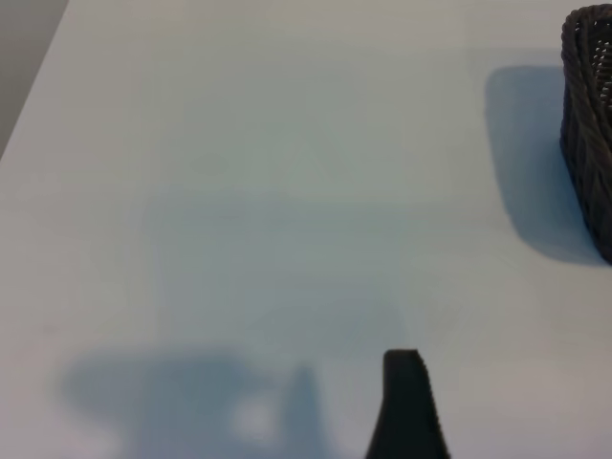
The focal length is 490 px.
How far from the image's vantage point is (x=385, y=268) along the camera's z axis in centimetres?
36.2

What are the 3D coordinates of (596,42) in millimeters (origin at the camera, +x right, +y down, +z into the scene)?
(232, -143, 408)

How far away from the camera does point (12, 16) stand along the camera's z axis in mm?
649

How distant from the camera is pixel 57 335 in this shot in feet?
1.07

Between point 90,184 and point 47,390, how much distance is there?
0.535ft

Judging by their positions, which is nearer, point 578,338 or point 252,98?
point 578,338

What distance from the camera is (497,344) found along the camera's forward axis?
1.089 feet

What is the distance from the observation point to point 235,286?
35.1cm

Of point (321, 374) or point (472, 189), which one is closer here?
point (321, 374)

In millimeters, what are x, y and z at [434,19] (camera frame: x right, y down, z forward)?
(133, -214, 538)

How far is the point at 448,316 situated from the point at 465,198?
0.11m

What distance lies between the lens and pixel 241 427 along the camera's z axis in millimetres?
298

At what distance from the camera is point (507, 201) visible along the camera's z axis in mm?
400

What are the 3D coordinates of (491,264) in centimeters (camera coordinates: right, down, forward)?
(13.2, 3.5, 36.6)

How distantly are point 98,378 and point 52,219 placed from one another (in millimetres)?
136

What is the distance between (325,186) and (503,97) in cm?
20.4

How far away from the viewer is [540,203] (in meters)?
0.40

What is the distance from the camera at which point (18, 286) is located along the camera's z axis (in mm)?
347

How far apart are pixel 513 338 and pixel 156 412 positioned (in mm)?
235

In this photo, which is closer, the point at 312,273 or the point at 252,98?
the point at 312,273
